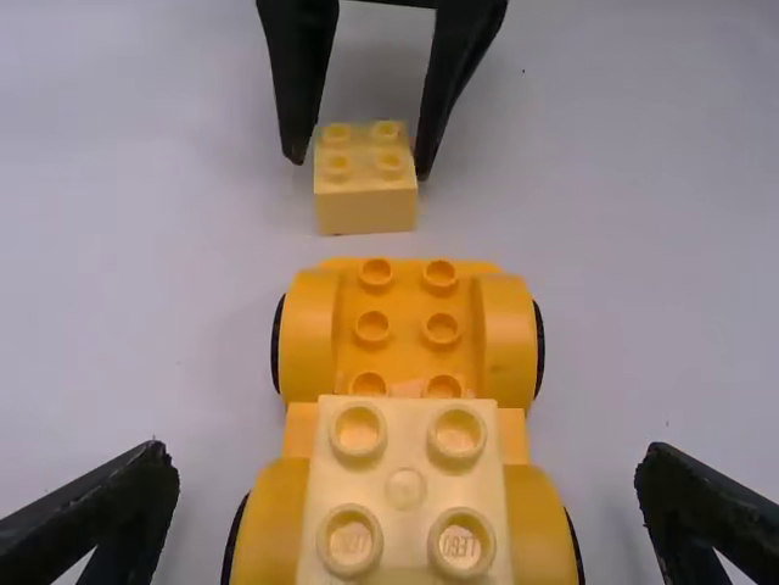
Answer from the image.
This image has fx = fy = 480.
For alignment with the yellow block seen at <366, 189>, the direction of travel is left.
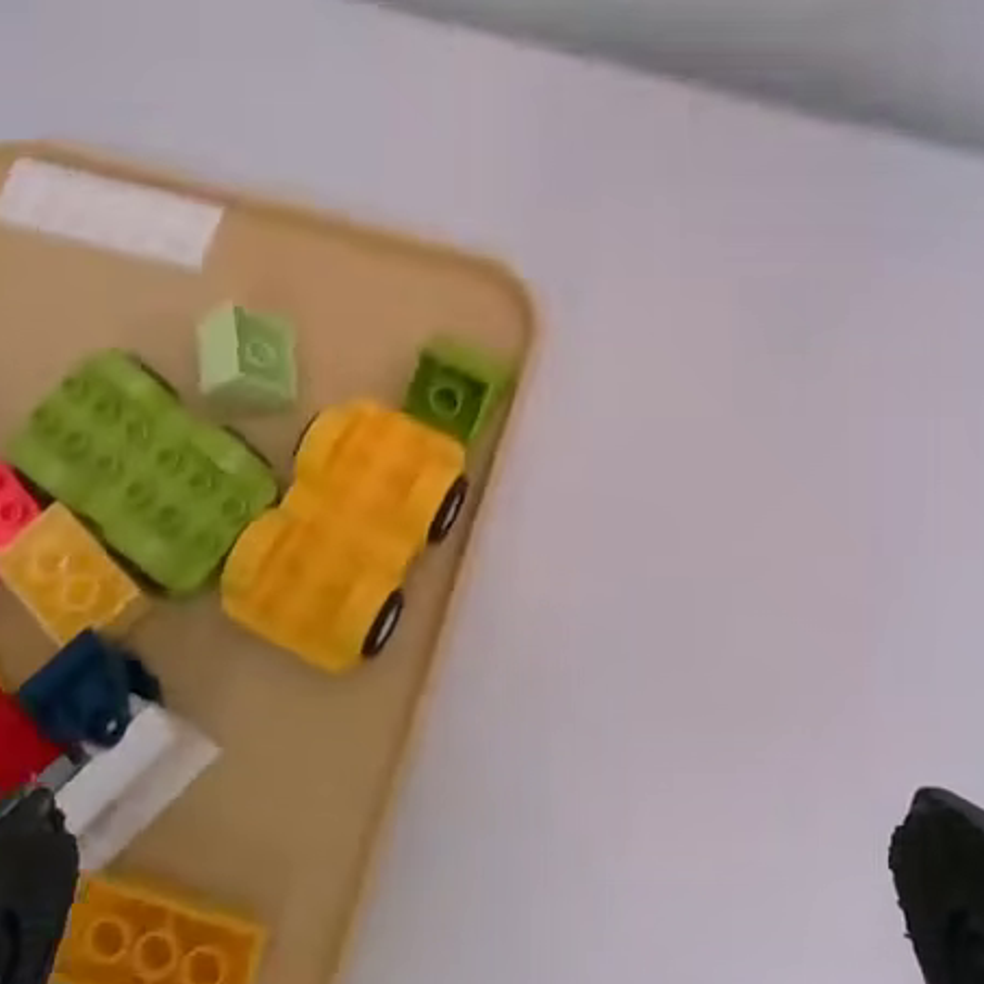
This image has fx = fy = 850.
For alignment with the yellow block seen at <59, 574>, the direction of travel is left.
